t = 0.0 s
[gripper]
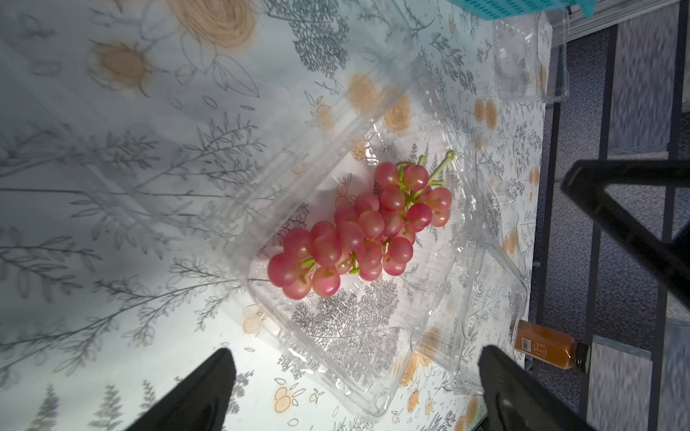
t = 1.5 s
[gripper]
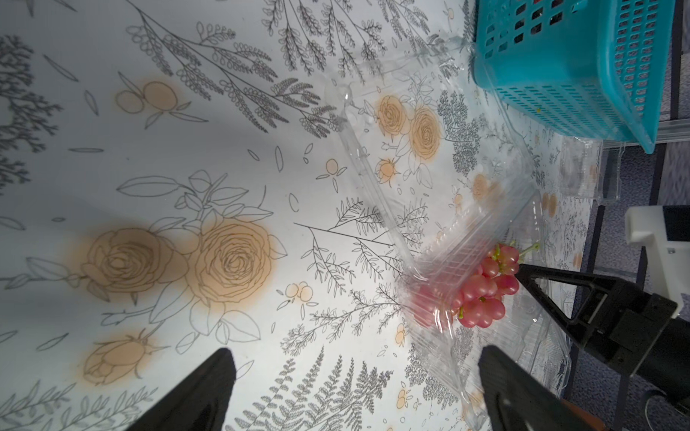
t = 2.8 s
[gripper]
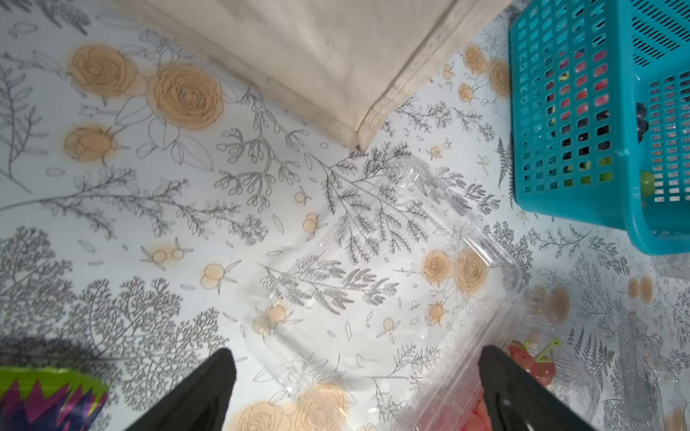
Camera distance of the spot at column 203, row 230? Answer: Approximately 162 mm
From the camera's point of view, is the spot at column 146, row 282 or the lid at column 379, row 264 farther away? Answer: The lid at column 379, row 264
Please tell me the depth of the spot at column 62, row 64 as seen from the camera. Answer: Approximately 141 mm
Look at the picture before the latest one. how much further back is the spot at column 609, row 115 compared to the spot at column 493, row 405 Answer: Approximately 166 mm
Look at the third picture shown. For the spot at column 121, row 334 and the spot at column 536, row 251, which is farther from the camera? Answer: The spot at column 536, row 251
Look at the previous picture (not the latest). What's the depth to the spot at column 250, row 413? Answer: Approximately 147 mm
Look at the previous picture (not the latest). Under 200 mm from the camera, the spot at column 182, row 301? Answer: Yes
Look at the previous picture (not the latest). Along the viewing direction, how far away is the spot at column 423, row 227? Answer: Approximately 224 mm
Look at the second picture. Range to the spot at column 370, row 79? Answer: Approximately 176 mm
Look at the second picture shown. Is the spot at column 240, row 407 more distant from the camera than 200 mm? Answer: No
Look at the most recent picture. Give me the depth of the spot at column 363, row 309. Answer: Approximately 199 mm
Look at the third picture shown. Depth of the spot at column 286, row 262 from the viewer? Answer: Approximately 179 mm
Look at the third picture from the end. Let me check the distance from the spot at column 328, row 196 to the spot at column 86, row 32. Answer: Approximately 134 mm
